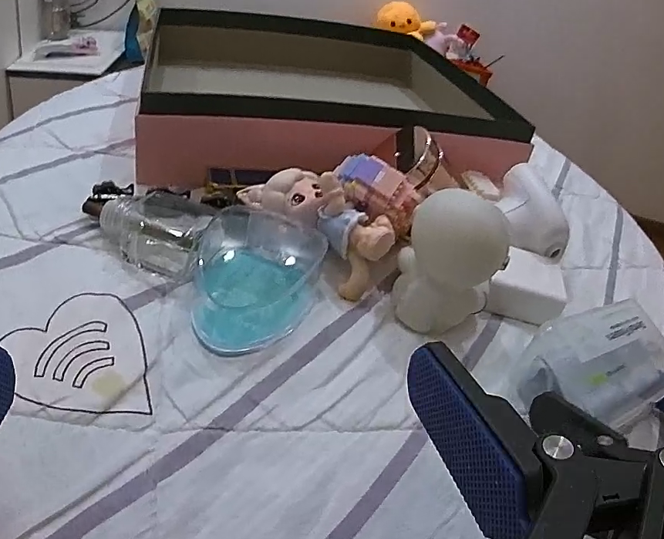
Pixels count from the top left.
Distance of the point at (538, 99) from the lens? Reply in plain English. Answer: 162.5 cm, roughly.
what is distance of the point at (200, 82) to the camera
Reply in plain English. Answer: Roughly 39.4 cm.
Is the point at (454, 12) farther from the camera than the point at (260, 123)? Answer: Yes
What's the camera depth reading for the point at (96, 355)? Reply in plain English. Answer: That's 16.8 cm.
which is deeper the point at (160, 352) or the point at (530, 305)
Reply in plain English. Answer: The point at (530, 305) is further.
